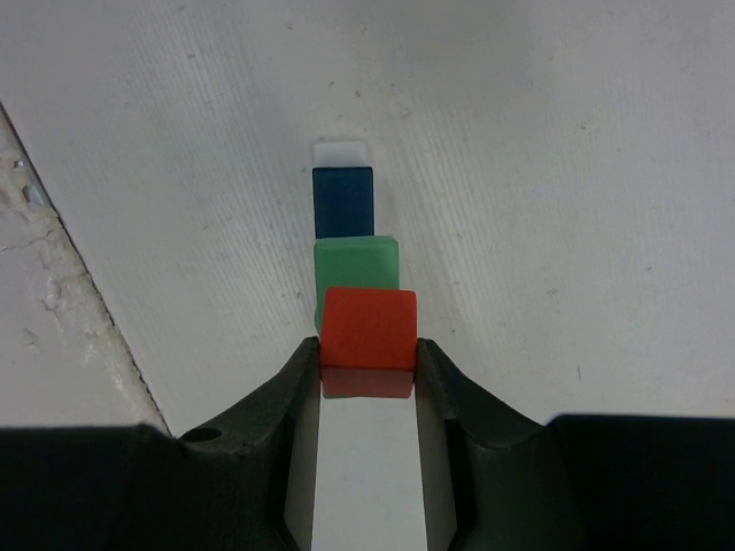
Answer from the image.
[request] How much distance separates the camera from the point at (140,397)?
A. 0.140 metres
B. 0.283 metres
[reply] B
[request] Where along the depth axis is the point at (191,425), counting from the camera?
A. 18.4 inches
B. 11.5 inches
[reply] B
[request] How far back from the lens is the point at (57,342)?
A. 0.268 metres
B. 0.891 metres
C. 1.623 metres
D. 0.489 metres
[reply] A
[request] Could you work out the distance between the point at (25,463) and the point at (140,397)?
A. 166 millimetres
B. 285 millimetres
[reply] B
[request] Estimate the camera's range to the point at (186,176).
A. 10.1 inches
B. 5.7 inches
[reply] A
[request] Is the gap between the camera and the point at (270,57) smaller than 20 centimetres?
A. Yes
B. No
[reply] B
